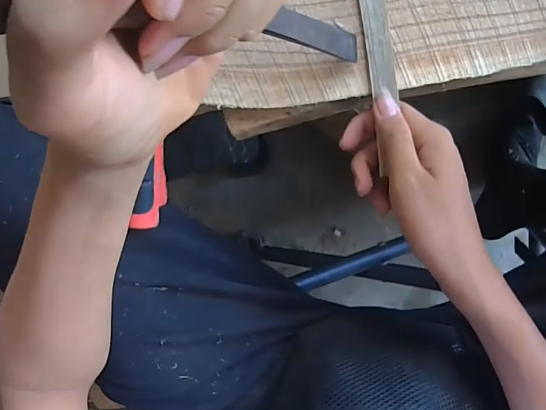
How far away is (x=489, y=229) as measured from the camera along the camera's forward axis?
0.542 metres

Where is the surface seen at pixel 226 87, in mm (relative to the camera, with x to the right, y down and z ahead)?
(-30, -80, 290)

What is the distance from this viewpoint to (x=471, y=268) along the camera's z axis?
23.8cm

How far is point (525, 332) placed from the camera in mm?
233

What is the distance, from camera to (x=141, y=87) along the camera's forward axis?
117 millimetres

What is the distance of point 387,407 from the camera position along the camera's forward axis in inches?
10.48

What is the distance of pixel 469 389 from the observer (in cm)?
30.4

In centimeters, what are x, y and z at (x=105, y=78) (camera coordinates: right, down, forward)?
(-4.0, -3.2, 10.0)

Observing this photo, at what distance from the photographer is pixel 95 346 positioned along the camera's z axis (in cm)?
26.3

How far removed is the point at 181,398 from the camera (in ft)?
1.047

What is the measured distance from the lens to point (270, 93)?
289 millimetres

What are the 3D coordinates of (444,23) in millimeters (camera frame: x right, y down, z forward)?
(116, -125, 264)
